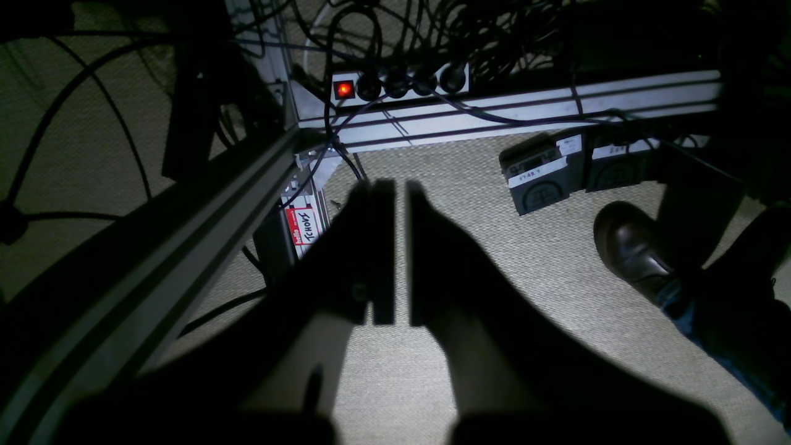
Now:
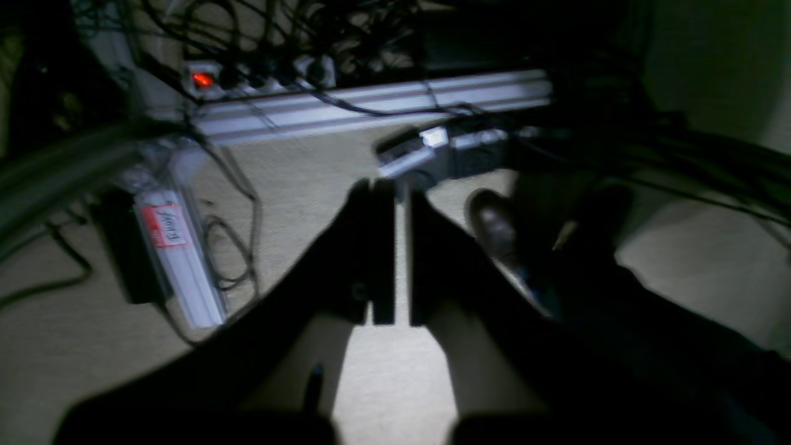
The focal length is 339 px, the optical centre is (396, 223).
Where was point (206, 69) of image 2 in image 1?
[346, 78]
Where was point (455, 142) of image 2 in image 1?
[592, 152]
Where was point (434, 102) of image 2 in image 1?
[578, 109]
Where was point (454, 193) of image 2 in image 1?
[585, 206]
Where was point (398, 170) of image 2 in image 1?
[527, 181]
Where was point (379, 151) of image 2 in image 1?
[506, 159]
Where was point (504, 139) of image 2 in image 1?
[656, 149]
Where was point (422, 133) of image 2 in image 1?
[559, 142]
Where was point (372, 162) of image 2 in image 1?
[498, 172]
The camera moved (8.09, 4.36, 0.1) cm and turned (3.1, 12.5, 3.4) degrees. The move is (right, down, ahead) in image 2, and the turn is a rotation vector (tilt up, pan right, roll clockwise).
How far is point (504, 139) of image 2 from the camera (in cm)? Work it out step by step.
Same point in image 1: (656, 149)
Lens distortion: small
Corrected for the turn = (656, 149) rotated by (-3.1, -12.5, -3.4) degrees = (549, 165)
Parallax in x = 549 - 504 = 45 px
Pixels from centre = 549 - 396 = 153 px
Depth = (focal length * move right - pixels from centre * move ahead) / parallax = (339 * 8.09 - 153 * 0.1) / 45 = (2742.51 - 15.3) / 45 = 2727.21 / 45 = 60.6 cm
